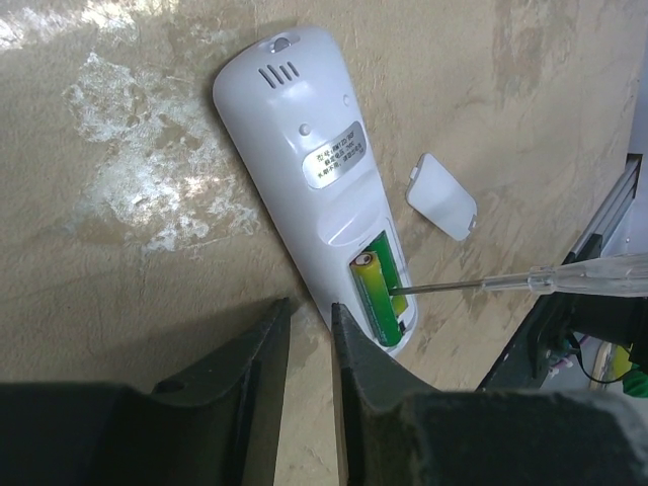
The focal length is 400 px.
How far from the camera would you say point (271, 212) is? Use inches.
approximately 5.1 inches
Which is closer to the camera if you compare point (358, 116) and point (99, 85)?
point (99, 85)
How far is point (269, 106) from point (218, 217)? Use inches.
approximately 1.5 inches
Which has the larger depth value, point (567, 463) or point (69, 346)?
point (69, 346)
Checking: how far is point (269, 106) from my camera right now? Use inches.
approximately 4.2 inches
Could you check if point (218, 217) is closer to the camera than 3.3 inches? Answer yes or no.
no
